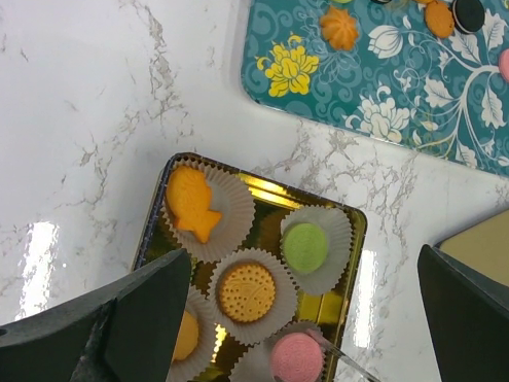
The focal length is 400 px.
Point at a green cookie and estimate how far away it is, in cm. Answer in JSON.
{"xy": [303, 240], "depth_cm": 36.3}
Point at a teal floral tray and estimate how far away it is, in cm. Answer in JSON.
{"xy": [410, 89], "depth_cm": 43.9}
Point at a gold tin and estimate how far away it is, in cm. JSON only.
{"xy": [276, 199], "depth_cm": 33.6}
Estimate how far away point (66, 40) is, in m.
0.300
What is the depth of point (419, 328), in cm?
43.4
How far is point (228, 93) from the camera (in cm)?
35.4
